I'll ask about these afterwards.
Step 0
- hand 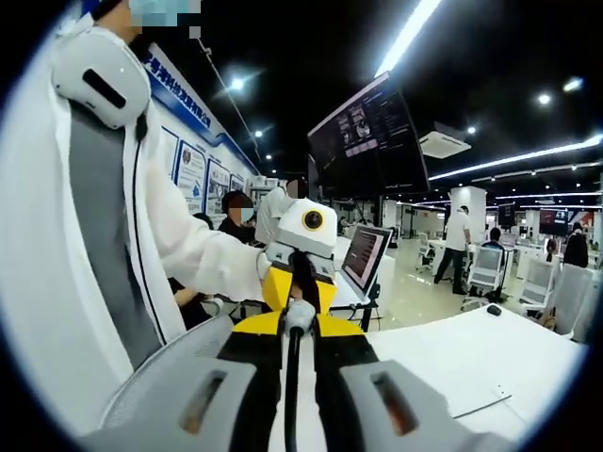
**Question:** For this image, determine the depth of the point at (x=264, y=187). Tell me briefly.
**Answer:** Roughly 4.31 m.

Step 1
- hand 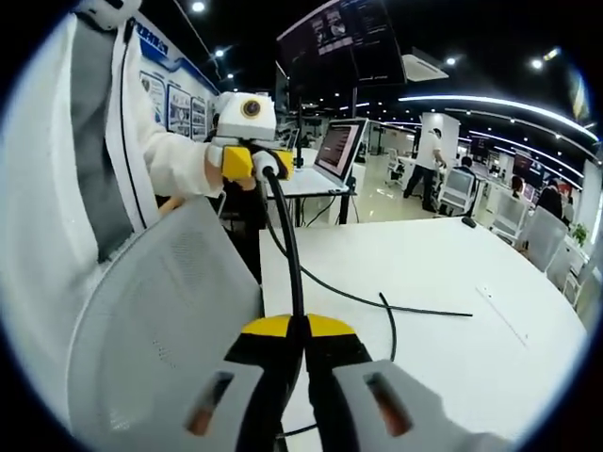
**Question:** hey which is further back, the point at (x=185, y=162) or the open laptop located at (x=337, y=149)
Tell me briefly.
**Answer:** The open laptop located at (x=337, y=149), by depth.

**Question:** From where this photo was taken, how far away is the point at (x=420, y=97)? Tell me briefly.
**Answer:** Roughly 3.57 m.

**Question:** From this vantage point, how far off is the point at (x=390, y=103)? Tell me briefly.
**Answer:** It's roughly 4.53 m from the lens.

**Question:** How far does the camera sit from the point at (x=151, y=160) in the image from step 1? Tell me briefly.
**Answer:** The depth is 0.25 m.

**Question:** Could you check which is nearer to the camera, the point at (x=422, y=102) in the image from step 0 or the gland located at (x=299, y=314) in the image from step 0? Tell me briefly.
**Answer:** It's the gland located at (x=299, y=314) in the image from step 0.

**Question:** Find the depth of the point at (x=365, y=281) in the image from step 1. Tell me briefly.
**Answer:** The point at (x=365, y=281) in the image from step 1 sits about 0.46 m away.

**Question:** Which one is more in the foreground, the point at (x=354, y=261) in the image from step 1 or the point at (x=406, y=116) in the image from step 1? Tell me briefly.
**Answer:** That would be the point at (x=354, y=261) in the image from step 1.

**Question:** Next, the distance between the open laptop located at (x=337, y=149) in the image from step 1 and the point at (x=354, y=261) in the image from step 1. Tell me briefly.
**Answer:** Close to 0.42 m.

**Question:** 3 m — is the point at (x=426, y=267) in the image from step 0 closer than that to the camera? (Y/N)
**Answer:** N.

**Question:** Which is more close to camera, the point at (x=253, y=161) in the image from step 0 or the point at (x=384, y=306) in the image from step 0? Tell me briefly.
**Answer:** Looks like the point at (x=384, y=306) in the image from step 0.

